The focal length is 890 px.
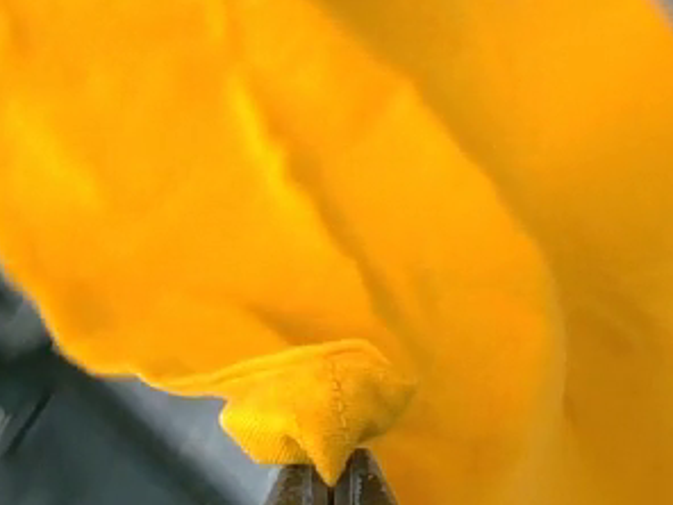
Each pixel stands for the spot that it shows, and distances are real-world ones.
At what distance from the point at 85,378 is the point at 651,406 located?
33.4 cm

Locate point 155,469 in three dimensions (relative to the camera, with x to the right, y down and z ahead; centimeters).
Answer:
(-10.8, 13.0, 52.1)

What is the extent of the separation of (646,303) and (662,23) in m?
0.158

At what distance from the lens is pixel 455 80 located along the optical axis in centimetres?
45.8

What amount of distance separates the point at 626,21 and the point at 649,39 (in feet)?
0.052

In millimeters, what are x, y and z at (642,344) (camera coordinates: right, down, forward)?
(145, 44, 417)

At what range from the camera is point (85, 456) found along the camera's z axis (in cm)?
53.7

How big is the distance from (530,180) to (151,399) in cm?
25.7

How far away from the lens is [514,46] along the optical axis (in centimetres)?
47.5

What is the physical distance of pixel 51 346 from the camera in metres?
0.558

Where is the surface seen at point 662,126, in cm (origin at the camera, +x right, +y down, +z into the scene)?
(16.7, -6.4, 45.9)

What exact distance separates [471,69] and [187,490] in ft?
0.929

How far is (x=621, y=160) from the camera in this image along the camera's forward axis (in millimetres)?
452

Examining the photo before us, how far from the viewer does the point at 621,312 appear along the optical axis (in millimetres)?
424

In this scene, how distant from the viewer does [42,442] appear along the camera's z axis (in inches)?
21.62

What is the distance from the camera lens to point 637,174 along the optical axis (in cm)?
45.0

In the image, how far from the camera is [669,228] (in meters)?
0.441
